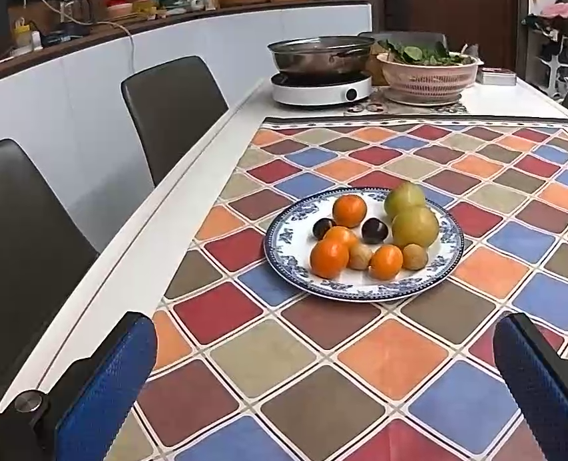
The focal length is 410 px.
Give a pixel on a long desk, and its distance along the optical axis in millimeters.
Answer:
(197, 174), 665 millimeters

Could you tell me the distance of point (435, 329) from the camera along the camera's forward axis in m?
0.330

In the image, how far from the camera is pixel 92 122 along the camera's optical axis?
113.7 centimetres

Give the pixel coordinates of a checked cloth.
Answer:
(397, 380)

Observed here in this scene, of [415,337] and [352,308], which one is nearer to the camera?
[415,337]

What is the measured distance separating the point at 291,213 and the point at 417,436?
31.2 centimetres

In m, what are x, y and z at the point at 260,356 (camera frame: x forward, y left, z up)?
(0.331, 0.021, -0.106)

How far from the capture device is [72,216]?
1083 millimetres

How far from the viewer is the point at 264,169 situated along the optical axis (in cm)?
65.7

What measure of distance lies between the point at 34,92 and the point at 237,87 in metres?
1.349

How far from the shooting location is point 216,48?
1.997 m

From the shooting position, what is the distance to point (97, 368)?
0.086 m

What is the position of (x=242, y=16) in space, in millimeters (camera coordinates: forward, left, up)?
(1905, 239, 1095)

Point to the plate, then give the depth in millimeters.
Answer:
[437, 277], 365 millimeters

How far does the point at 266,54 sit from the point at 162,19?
0.640m

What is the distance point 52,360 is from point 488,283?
0.432m

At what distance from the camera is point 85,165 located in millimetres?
1122

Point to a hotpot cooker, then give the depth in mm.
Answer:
[321, 88], 867 mm

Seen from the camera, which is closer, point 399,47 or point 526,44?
point 399,47

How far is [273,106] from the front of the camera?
0.980m

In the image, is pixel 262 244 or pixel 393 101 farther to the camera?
pixel 393 101

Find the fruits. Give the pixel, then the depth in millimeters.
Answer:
(375,231), 436 millimeters
